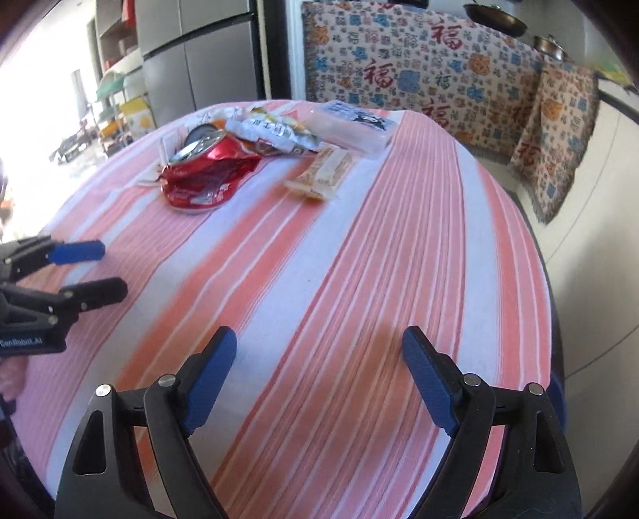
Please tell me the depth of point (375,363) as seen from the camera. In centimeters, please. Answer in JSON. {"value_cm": 10.7}
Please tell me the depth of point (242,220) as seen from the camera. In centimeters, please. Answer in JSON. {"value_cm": 17.7}
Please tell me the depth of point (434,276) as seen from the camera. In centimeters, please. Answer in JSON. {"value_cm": 13.4}
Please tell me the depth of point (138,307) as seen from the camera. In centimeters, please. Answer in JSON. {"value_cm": 12.7}
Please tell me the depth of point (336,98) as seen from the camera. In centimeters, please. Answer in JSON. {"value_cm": 84.1}
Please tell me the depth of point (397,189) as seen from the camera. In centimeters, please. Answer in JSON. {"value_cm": 19.6}
